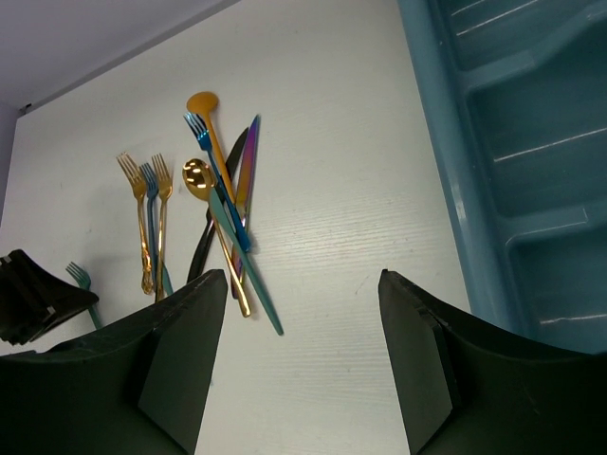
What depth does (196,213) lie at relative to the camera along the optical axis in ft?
1.526

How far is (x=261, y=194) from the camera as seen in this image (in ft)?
1.387

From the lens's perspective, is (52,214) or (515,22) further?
(52,214)

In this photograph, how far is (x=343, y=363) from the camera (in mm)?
338

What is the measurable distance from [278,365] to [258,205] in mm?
171

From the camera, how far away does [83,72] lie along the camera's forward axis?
684 mm

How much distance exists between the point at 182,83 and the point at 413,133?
0.348 m

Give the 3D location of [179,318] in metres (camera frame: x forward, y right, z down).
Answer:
(0.096, -0.031, 0.024)

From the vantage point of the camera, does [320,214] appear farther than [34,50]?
No

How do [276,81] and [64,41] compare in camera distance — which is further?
[64,41]

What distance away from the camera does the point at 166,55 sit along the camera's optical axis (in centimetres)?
56.5

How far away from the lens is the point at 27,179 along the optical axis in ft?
2.275

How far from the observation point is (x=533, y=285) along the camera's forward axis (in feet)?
0.864

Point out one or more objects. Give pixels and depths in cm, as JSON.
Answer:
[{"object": "blue fork", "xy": [205, 141], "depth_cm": 47.8}, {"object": "purple knife", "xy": [247, 161], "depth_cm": 43.8}, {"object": "gold spoon", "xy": [201, 104], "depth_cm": 48.3}, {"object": "tray", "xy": [451, 142], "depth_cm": 24.1}]

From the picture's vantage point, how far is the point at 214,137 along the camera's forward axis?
1.524 ft

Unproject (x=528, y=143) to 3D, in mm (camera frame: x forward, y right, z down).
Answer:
(292, 180, -65)

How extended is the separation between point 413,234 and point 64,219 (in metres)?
0.557

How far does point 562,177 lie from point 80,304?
54.6 centimetres
